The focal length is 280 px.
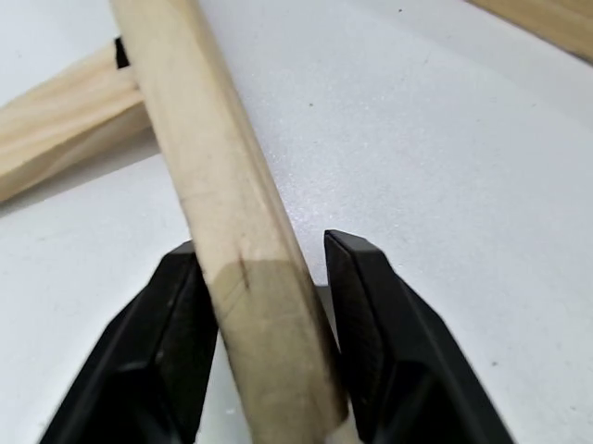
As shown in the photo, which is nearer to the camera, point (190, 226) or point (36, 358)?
point (190, 226)

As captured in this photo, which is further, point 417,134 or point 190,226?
point 417,134

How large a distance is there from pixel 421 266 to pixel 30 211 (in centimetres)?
15.6

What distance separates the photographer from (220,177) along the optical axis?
76mm

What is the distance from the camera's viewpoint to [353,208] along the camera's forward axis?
0.106 m

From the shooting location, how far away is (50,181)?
4.55 inches

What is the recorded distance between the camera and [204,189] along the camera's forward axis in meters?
0.076

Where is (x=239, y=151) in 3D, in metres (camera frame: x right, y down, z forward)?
(-0.016, -0.023, 0.077)

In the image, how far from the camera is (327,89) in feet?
0.380

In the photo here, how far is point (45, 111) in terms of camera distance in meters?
0.100

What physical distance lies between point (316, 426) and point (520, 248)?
91 mm

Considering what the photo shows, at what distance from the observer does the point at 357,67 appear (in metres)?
0.117

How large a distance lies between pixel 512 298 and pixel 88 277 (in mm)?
153

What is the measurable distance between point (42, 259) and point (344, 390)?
12.3cm

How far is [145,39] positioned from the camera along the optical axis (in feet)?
0.287

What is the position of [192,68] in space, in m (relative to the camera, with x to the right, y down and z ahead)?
(-0.031, -0.050, 0.085)

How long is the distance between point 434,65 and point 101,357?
0.147 m

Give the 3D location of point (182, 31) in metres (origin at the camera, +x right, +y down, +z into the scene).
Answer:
(-0.035, -0.063, 0.087)

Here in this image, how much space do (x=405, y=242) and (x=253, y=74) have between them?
0.094 metres

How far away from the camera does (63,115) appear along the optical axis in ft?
0.323
